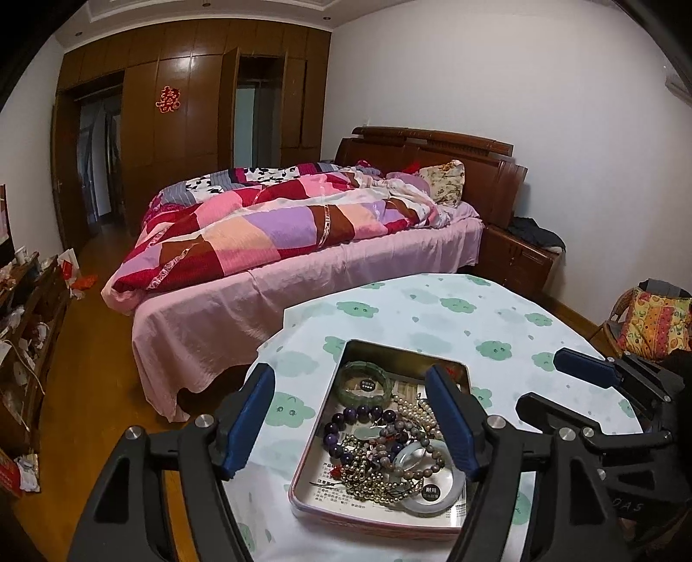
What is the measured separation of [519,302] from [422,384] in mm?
340

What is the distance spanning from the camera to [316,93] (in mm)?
2770

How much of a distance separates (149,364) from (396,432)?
2.492ft

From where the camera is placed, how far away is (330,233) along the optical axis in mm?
1006

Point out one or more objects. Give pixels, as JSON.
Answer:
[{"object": "tin", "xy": [450, 525]}]

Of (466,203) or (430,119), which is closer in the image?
(466,203)

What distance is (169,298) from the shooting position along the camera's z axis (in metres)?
0.653

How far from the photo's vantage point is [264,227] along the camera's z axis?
86.3cm

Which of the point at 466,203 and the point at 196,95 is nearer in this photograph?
the point at 466,203

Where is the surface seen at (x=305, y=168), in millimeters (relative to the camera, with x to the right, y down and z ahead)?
(-383, -1142, 2133)

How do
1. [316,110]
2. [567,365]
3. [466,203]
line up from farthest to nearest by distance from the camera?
[316,110]
[466,203]
[567,365]

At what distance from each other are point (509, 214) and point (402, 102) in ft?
5.229

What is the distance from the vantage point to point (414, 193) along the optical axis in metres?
1.467

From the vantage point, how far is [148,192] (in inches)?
85.42

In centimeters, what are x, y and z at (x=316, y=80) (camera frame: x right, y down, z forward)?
(-43.4, -290.4, 265.2)

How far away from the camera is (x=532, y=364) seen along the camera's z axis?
0.342 meters

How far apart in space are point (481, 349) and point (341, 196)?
1.089 m

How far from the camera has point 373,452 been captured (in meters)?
0.206
